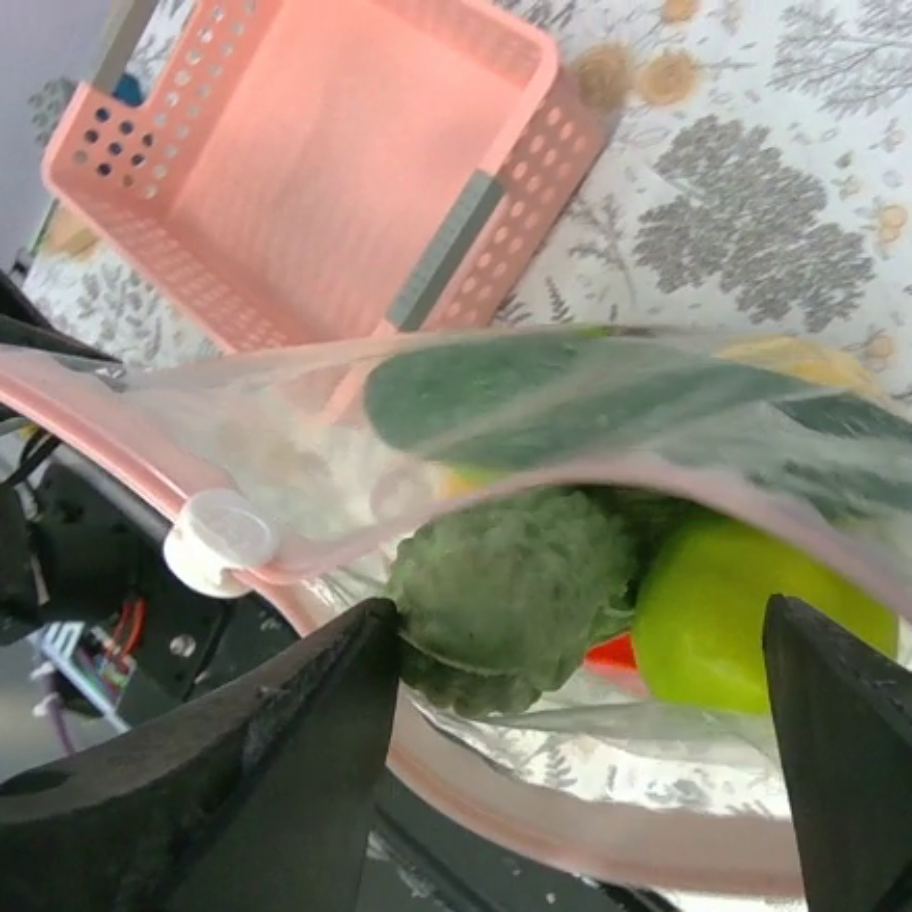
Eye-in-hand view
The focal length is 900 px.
**Give me the side offset to the white slider at (219, 541), measured from the fingertips.**
Left by 5.6 cm

